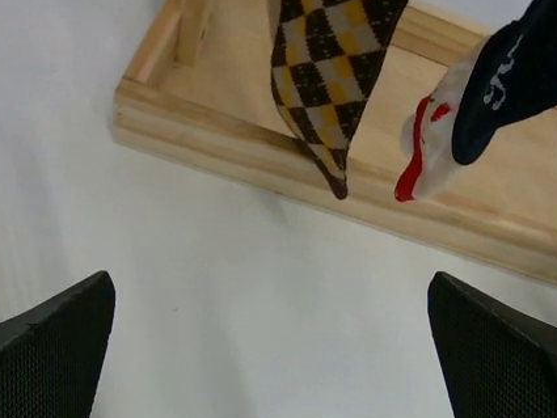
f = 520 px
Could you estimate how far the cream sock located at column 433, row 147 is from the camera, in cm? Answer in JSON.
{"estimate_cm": 23.7}

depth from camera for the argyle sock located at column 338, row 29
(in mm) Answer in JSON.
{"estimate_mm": 244}

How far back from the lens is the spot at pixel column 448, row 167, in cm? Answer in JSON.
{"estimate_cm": 23.4}

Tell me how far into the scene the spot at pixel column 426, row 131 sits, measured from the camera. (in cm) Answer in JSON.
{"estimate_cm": 23.8}

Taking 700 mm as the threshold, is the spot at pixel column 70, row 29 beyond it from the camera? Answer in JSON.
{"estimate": false}

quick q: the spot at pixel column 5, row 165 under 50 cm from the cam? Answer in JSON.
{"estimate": true}

